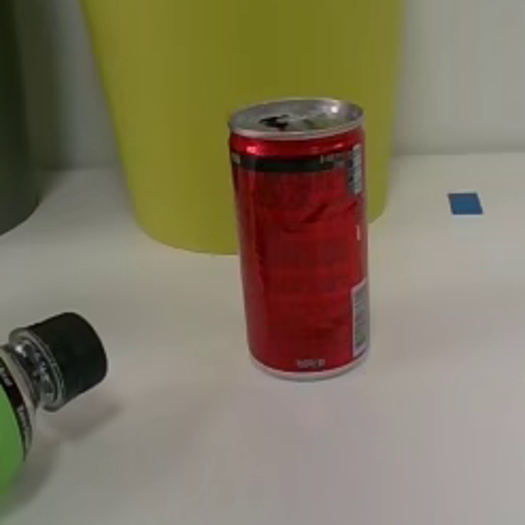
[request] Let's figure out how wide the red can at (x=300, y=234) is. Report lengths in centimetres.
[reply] 5.0
